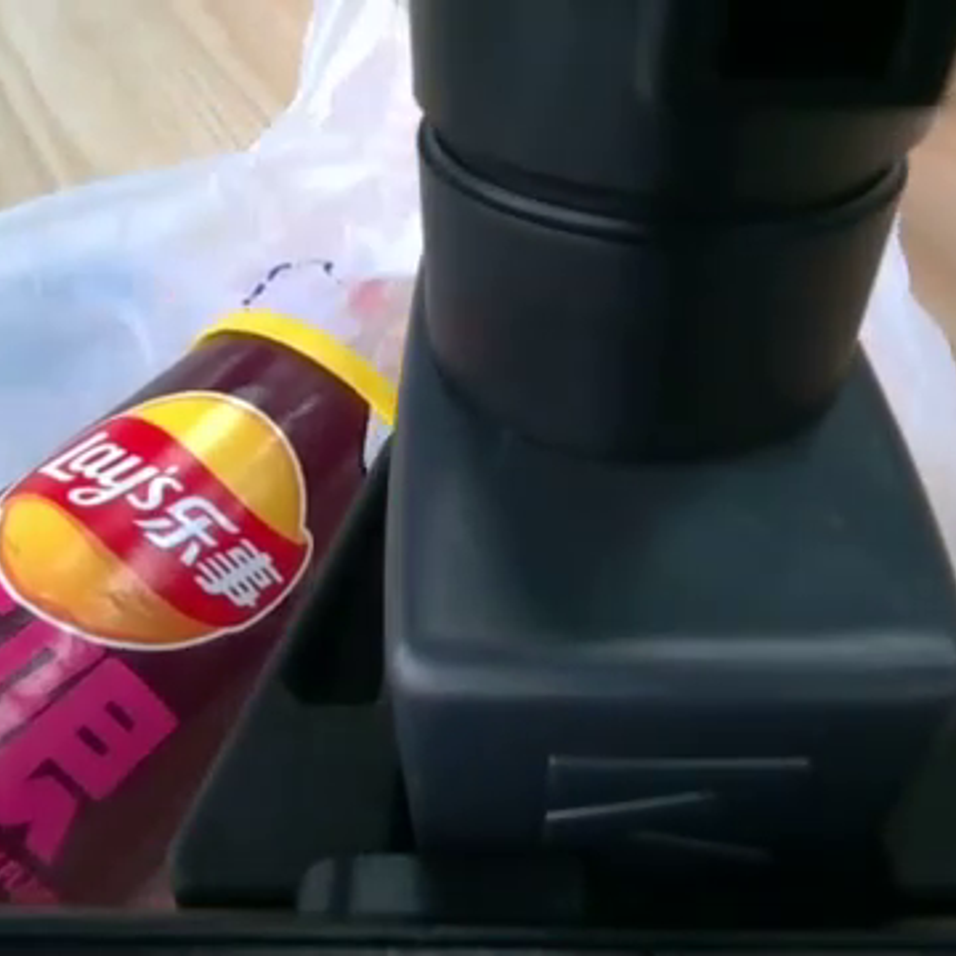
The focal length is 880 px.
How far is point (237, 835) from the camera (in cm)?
7.1
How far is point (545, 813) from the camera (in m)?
0.064
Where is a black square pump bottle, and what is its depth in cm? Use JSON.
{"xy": [681, 638], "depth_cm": 5.6}
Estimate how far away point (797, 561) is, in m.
0.060
